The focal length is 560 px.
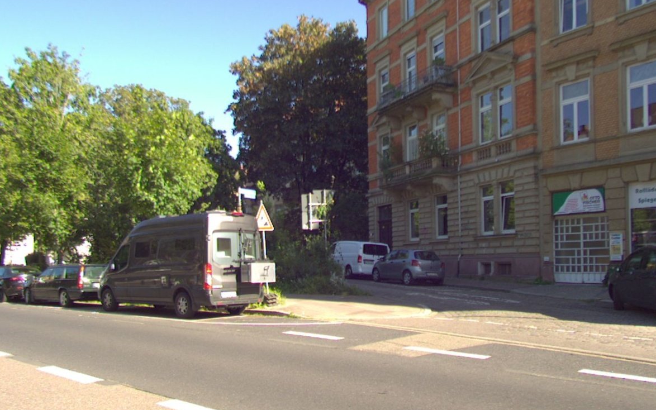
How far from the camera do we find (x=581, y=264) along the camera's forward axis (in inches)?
791

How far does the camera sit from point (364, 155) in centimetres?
3942

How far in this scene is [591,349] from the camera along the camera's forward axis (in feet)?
27.4

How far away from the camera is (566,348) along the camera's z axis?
28.1 ft

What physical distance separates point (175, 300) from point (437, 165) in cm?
1509

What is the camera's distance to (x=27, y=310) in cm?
1559

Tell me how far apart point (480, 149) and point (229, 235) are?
42.4 ft

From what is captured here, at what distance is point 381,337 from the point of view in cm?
956

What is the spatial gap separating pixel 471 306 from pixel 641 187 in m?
8.62

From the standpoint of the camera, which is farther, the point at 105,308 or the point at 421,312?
the point at 105,308

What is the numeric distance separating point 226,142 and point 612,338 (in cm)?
2651

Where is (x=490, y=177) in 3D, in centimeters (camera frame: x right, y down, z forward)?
(680, -107, 2371)

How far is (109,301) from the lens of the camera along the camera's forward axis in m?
16.4

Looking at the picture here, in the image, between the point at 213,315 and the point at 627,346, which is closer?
the point at 627,346

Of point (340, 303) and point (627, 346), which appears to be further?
point (340, 303)

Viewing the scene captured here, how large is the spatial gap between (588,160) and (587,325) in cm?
1056

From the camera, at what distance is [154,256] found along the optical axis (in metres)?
15.1

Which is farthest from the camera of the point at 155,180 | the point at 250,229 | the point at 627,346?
the point at 155,180

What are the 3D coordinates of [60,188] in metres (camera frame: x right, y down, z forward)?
(-12.50, -0.73, 25.80)

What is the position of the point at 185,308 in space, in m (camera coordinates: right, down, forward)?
(-3.66, 2.58, 14.04)

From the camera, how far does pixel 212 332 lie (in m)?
10.4

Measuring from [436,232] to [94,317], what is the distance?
18.0m

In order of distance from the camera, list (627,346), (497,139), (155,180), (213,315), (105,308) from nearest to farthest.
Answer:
(627,346), (213,315), (105,308), (155,180), (497,139)
